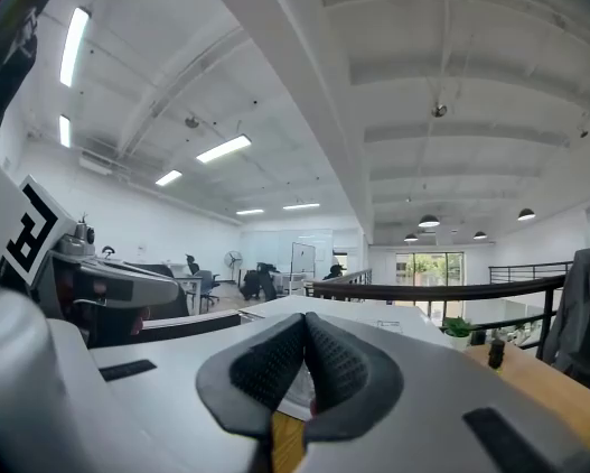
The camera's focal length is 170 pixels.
Input: What's the distance from my viewpoint to pixel (273, 228) (feet)?
Output: 24.7 ft
Input: What's the distance from my viewpoint to pixel (179, 155) (feet)?
Output: 14.2 ft
Input: What's the distance from my viewpoint to pixel (185, 333) (feet)?
Output: 0.9 ft
Input: What's the distance from my viewpoint to pixel (440, 178) (feet)?
Output: 13.1 ft
Input: What's the distance from my viewpoint to pixel (402, 186) (feet)?
Output: 15.9 ft
Input: What's the distance from my viewpoint to pixel (328, 148) (feet)?
Output: 5.0 ft
Input: Estimate the distance between the camera and pixel (414, 144). Answer in feet.
Output: 10.5 ft
